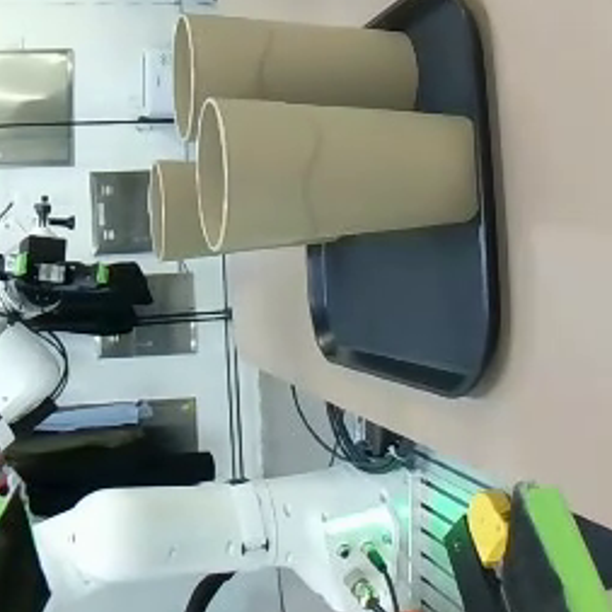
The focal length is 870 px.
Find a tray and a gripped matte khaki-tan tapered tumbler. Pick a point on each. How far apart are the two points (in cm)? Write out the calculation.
Tray: pixel (407, 303), depth ≈ 61.9 cm
Gripped matte khaki-tan tapered tumbler: pixel (289, 175), depth ≈ 45.7 cm
Gap across the image ≈ 11.8 cm
Depth gap = 61.9 − 45.7 = 16.2 cm
Total distance = √(gap across the image² + depth gap²) = √(11.8² + 16.2²) = 20.0 cm
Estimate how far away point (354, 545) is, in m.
0.98
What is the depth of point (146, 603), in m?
4.37
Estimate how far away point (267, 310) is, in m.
1.03
